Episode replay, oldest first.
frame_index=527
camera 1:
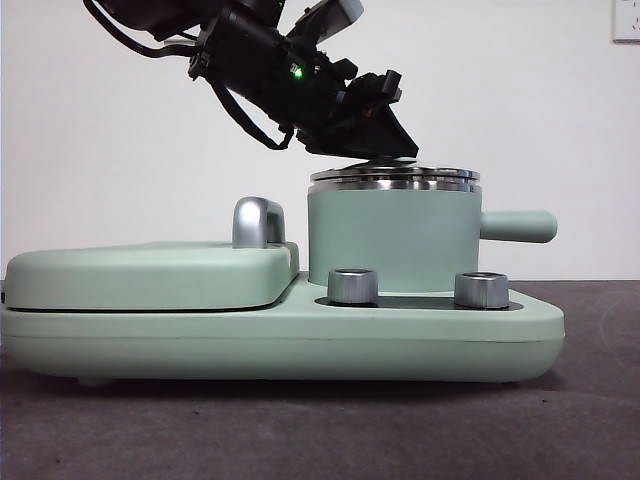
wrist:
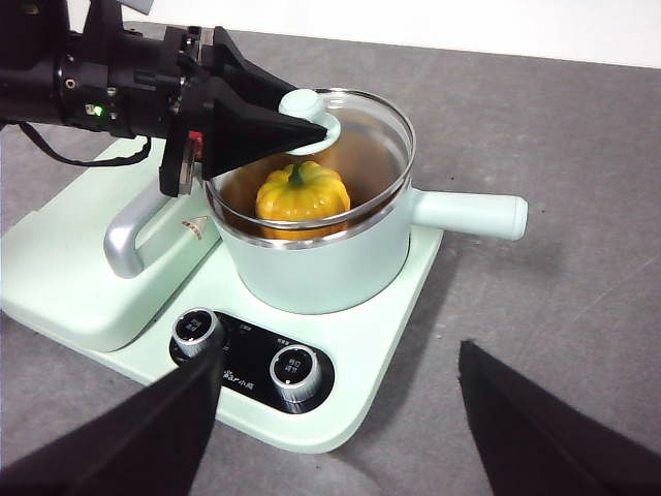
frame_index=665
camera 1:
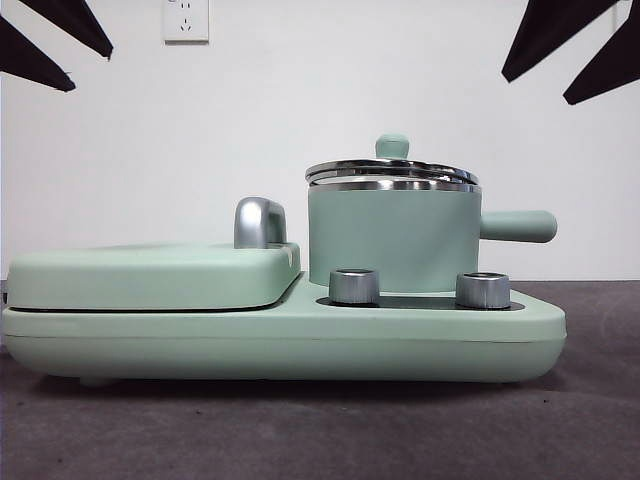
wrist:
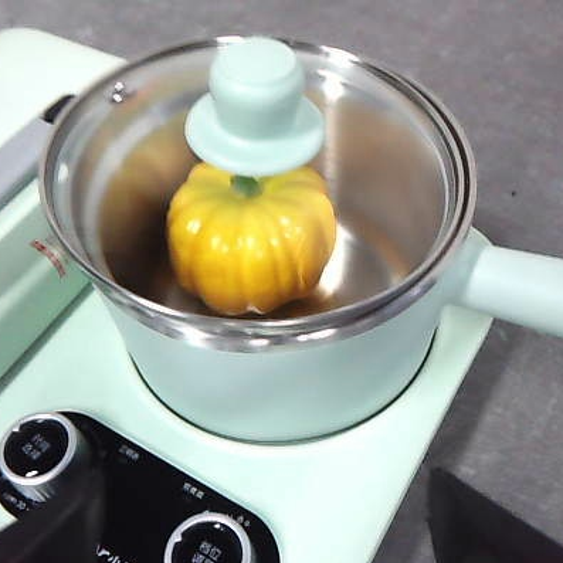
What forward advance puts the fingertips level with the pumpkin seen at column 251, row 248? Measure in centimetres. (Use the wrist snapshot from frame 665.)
~16.9 cm.

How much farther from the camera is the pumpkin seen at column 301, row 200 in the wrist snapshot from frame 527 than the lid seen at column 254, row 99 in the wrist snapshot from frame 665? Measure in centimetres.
17.3 cm.

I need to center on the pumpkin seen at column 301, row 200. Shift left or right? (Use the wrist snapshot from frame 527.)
Left.

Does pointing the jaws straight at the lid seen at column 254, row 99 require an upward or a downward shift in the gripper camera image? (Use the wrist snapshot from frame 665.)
Up.

